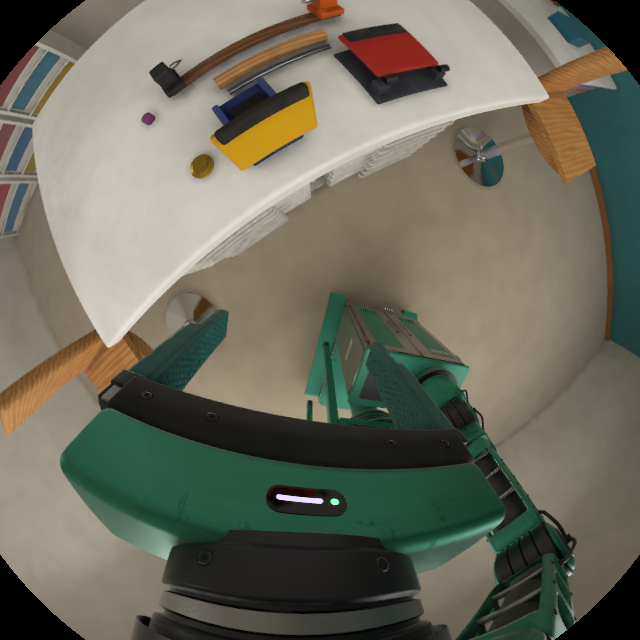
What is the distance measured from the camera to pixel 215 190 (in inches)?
16.40

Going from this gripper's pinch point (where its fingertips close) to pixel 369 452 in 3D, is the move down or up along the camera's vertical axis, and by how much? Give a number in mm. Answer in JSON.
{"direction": "down", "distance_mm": 24}

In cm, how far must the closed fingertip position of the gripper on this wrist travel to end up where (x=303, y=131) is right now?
35.7

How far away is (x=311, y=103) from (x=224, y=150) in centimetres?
14.8

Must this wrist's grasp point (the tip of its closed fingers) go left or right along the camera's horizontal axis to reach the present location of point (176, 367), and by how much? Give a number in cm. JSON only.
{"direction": "left", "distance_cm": 5.5}

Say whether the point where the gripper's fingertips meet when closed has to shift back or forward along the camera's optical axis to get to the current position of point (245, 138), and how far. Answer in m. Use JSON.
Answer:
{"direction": "forward", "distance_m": 0.060}

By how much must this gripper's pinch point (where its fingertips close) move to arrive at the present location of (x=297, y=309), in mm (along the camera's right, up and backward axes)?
(-117, 80, -1228)

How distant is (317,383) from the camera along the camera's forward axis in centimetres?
143.7

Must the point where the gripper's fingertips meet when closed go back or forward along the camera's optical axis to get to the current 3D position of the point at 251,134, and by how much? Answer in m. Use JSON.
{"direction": "forward", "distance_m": 0.058}

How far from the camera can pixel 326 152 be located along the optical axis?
15.65 inches

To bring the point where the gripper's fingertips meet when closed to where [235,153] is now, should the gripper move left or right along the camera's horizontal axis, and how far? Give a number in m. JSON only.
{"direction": "left", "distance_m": 0.112}

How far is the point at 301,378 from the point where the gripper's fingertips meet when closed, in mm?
1447

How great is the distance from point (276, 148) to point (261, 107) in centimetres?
12.5

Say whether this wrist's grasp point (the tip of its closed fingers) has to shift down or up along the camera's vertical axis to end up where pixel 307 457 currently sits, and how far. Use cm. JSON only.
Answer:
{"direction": "down", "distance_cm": 2.1}

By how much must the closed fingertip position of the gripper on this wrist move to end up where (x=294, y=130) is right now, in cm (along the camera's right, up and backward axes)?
(-2.4, 32.9, -9.9)

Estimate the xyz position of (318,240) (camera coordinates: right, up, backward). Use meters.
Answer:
(-0.008, 0.449, -1.301)

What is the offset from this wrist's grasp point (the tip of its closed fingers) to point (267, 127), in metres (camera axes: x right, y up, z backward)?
(-0.059, 0.301, -0.060)

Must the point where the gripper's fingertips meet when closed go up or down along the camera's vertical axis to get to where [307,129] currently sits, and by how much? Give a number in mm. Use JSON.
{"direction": "up", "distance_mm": 343}

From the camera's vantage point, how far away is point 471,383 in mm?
1666

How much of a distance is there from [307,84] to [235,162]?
0.556ft
